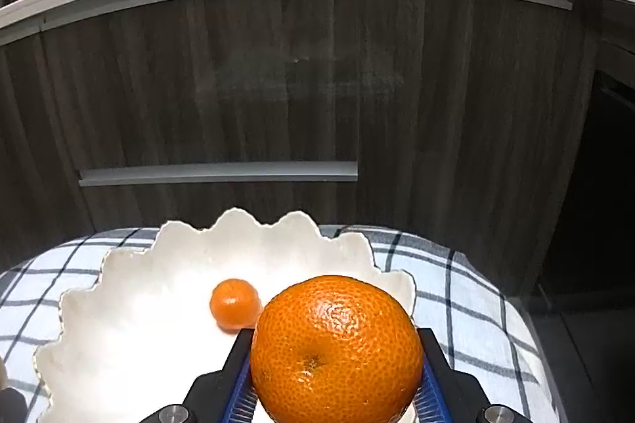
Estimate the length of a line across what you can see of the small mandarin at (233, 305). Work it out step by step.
Real size ≈ 4.4 cm
Endpoints: (210, 312), (260, 298)
Size in the image = √((260 - 210)² + (312 - 298)²) = 52 px
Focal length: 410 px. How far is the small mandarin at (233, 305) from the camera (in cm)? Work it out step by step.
Depth = focal length × real size / size in the image = 410 × 4.4 / 52 = 34.7 cm
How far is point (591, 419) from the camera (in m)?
0.55
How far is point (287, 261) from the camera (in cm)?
36.2
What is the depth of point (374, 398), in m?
0.09
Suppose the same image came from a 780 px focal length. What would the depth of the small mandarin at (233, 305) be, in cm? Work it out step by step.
Depth = focal length × real size / size in the image = 780 × 4.4 / 52 = 66.0 cm
